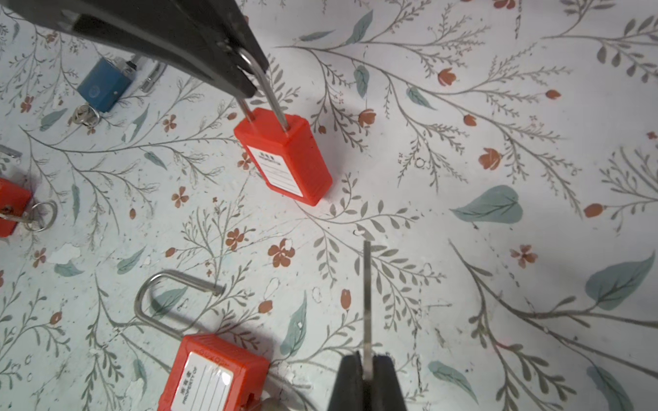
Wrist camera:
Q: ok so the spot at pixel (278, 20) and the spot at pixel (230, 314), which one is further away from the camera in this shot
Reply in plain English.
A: Ranking the spot at pixel (278, 20) and the spot at pixel (230, 314) by depth, the farther comes out as the spot at pixel (278, 20).
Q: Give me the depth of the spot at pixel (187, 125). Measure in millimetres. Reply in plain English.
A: The spot at pixel (187, 125) appears at a camera distance of 262mm.
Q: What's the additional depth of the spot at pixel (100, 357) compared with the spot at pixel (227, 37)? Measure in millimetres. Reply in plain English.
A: With the spot at pixel (227, 37) set to zero depth, the spot at pixel (100, 357) sits at 102mm.
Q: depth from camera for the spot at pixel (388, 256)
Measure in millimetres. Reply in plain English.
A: The picture puts the spot at pixel (388, 256) at a depth of 177mm.
